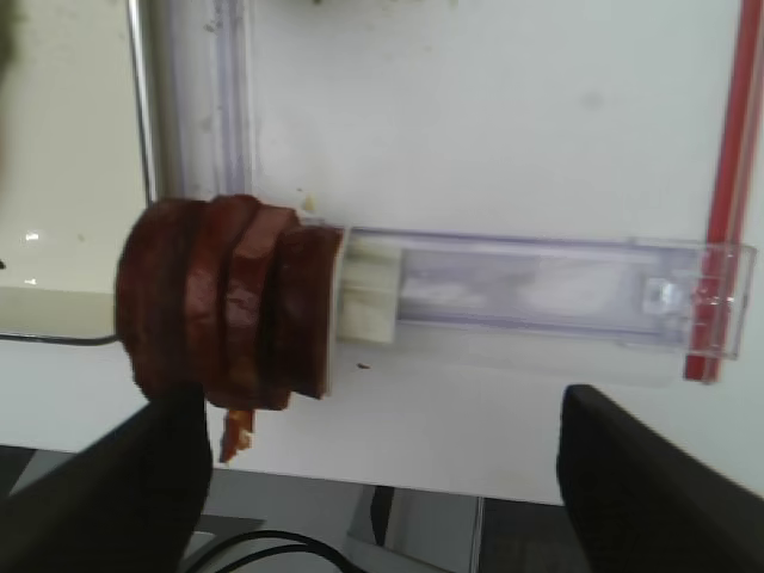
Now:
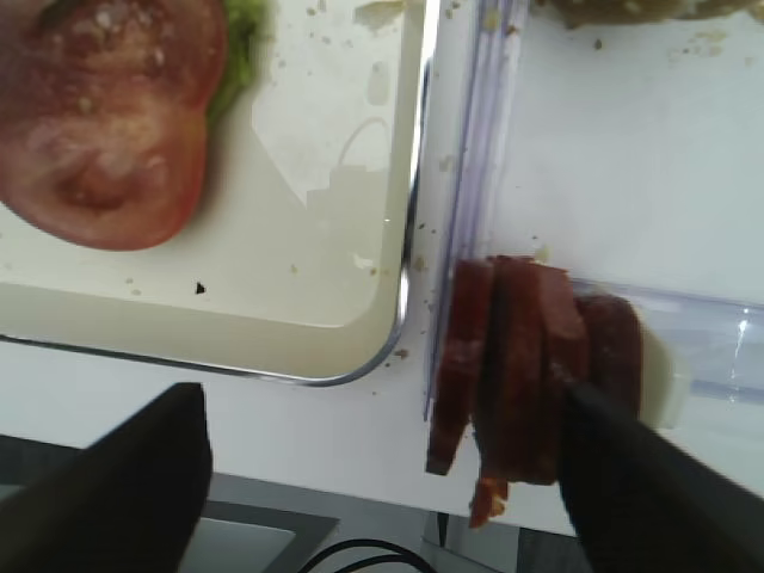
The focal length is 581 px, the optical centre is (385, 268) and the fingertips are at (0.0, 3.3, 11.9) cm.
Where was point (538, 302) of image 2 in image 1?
[227, 229]
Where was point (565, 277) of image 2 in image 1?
[287, 214]
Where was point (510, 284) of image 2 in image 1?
[203, 214]
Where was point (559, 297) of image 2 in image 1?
[263, 228]
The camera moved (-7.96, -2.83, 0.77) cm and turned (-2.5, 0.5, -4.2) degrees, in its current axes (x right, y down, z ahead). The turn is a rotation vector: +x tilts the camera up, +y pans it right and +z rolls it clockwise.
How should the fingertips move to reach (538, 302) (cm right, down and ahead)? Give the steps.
Same point in image 1: (227, 229)
Lens distortion: small
With the camera's turn undone = (227, 229) rotated by (2.5, -0.5, 4.2) degrees = (225, 192)
Shift in x = 225 - 538 = -313 px
Pixels from centre = 225 - 385 = -160 px
Depth = (focal length * move right - pixels from centre * move ahead) / shift = (581 * (-7.96) - (-160) * 0.77) / (-313) = (-4624.76 - (-123.2)) / (-313) = -4501.56 / (-313) = 14.4 cm
Right of the camera = (x - centre x) * depth / focal length = (538 - 385) * 14.4 / 581 = 3.8 cm
Down from the camera = (y - centre y) * depth / focal length = (302 - 268) * 14.4 / 581 = 0.8 cm
Offset = (right, down, depth) - fingertips = (3.8, 0.8, 14.4) - (0.0, 3.3, 11.9) = (3.8, -2.5, 2.5) cm
Between the fingers? no
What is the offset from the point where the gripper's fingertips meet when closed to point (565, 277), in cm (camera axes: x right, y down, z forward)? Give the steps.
Same point in image 1: (287, 214)
Lens distortion: small
With the camera's turn undone = (287, 214) rotated by (2.5, -0.5, 4.2) degrees = (286, 181)
Shift in x = 286 - 565 = -279 px
Pixels from centre = 286 - 385 = -99 px
Depth = (focal length * move right - pixels from centre * move ahead) / shift = (581 * (-7.96) - (-99) * 0.77) / (-279) = (-4624.76 - (-76.23)) / (-279) = -4548.53 / (-279) = 16.3 cm
Right of the camera = (x - centre x) * depth / focal length = (565 - 385) * 16.3 / 581 = 5.0 cm
Down from the camera = (y - centre y) * depth / focal length = (277 - 268) * 16.3 / 581 = 0.3 cm
Offset = (right, down, depth) - fingertips = (5.0, 0.3, 16.3) - (0.0, 3.3, 11.9) = (5.0, -3.0, 4.4) cm
Between the fingers? no
